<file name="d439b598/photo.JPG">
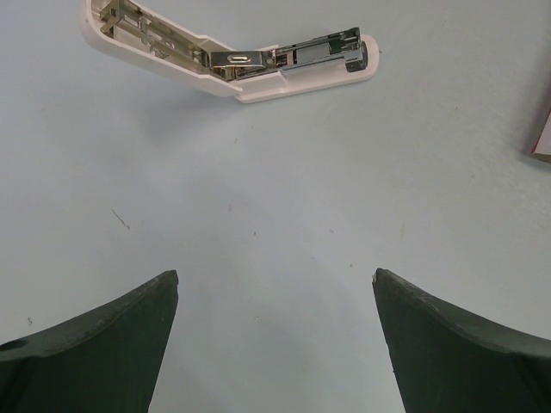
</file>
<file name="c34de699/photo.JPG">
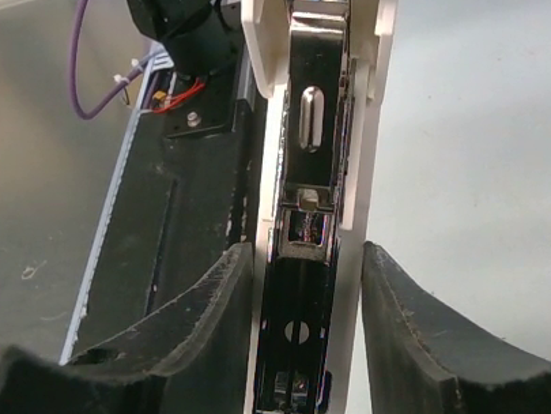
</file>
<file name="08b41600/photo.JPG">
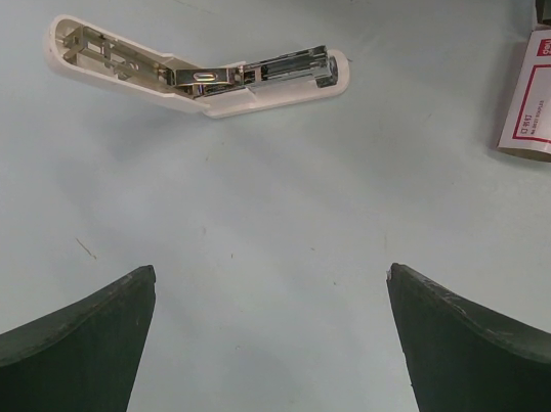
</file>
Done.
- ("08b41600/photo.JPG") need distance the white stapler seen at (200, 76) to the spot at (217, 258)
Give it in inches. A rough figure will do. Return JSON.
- {"estimate_in": 5}
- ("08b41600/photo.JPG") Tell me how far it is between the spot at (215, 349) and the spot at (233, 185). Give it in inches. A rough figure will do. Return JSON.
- {"estimate_in": 4}
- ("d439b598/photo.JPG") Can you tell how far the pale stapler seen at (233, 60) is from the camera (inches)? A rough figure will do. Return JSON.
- {"estimate_in": 9}
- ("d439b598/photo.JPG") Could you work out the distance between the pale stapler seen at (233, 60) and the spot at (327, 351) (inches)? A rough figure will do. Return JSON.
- {"estimate_in": 8}
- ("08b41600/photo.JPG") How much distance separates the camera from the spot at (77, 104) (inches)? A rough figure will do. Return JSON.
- {"estimate_in": 13}
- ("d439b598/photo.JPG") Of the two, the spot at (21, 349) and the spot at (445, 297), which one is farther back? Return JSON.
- {"estimate": "spot at (445, 297)"}
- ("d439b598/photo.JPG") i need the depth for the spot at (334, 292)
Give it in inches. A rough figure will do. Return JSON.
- {"estimate_in": 9}
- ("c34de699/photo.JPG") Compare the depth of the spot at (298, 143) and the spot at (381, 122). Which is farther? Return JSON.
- {"estimate": "spot at (381, 122)"}
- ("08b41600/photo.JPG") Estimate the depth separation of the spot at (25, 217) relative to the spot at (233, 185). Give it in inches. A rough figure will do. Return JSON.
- {"estimate_in": 2}
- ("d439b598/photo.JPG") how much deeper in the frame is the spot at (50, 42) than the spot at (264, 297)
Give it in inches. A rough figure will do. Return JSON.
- {"estimate_in": 3}
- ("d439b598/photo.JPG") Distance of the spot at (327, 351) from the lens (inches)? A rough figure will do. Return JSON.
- {"estimate_in": 9}
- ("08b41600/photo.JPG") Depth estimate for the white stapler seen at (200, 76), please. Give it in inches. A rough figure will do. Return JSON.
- {"estimate_in": 10}
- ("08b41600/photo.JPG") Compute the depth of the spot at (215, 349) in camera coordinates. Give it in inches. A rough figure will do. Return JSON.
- {"estimate_in": 11}
